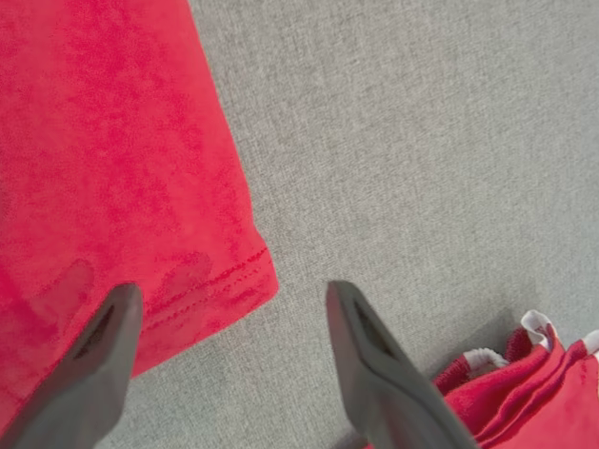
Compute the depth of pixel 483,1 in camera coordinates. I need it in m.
0.234 m
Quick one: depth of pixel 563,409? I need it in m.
0.254 m
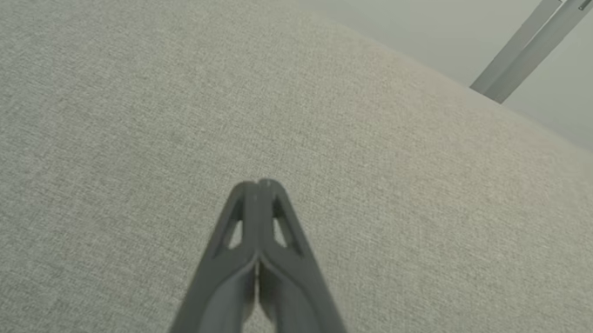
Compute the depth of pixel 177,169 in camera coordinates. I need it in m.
0.224 m
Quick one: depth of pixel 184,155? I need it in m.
0.231 m
